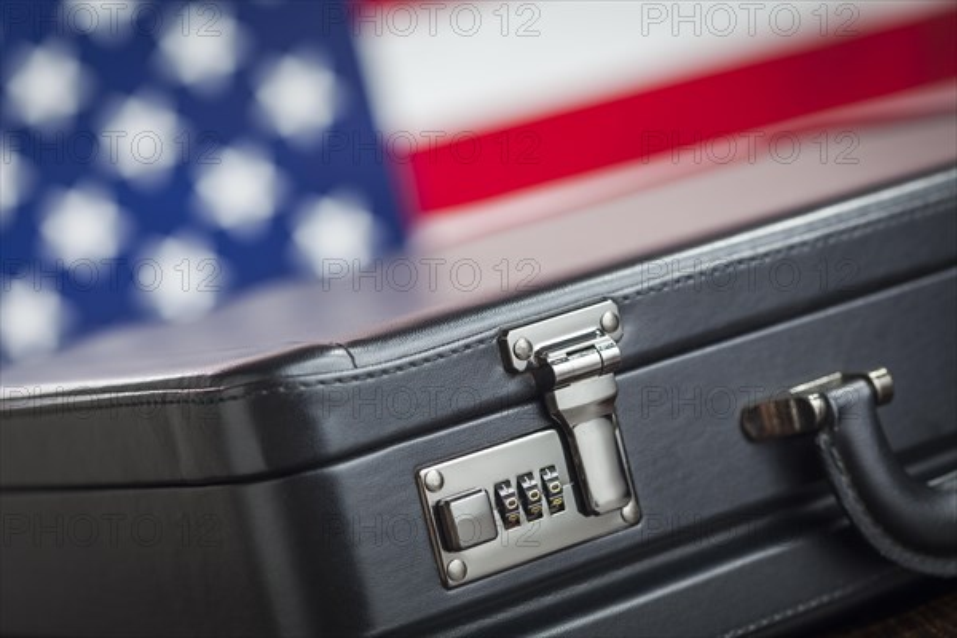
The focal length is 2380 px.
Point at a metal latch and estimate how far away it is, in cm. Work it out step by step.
Position in the image: (581, 394)
Edges: (557, 316), (630, 519)
Size in pixels = √((630 - 557)² + (519 - 316)²) = 216 px
True size ≈ 5.8 cm
Distance from the camera = focal length × true size / size in pixels = 2380 × 5.8 / 216 = 63.9 cm
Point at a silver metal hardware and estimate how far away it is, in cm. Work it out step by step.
Position in the image: (528, 528)
Edges: (428, 523), (635, 506)
Size in pixels = √((635 - 428)² + (523 - 506)²) = 208 px
True size ≈ 5.6 cm
Distance from the camera = focal length × true size / size in pixels = 2380 × 5.6 / 208 = 64.1 cm
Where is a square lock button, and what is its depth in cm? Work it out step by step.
Position in the image: (466, 520)
Edges: (448, 551), (484, 490)
Size in pixels = √((484 - 448)² + (551 - 490)²) = 71 px
True size ≈ 1.8 cm
Distance from the camera = focal length × true size / size in pixels = 2380 × 1.8 / 71 = 60.3 cm
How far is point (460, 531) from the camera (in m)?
0.624
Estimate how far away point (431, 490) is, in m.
0.627
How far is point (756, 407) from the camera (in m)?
0.672
